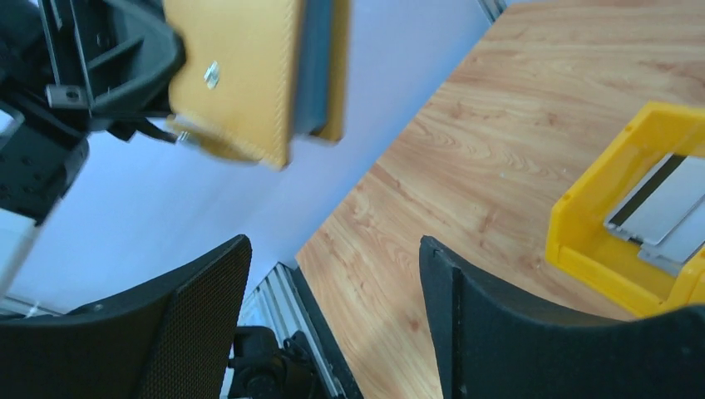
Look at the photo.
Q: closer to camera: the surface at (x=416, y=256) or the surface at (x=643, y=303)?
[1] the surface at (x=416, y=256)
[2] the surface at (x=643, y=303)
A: [2] the surface at (x=643, y=303)
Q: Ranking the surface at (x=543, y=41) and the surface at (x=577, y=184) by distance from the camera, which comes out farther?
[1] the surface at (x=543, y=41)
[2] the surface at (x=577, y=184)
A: [1] the surface at (x=543, y=41)
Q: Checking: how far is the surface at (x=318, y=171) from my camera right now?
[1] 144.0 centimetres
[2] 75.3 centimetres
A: [2] 75.3 centimetres
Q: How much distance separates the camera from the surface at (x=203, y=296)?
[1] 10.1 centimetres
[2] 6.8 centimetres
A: [1] 10.1 centimetres
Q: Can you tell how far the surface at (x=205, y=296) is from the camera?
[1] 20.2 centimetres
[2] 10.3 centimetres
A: [2] 10.3 centimetres
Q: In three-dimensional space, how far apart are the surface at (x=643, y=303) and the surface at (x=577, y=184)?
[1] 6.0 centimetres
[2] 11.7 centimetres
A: [2] 11.7 centimetres
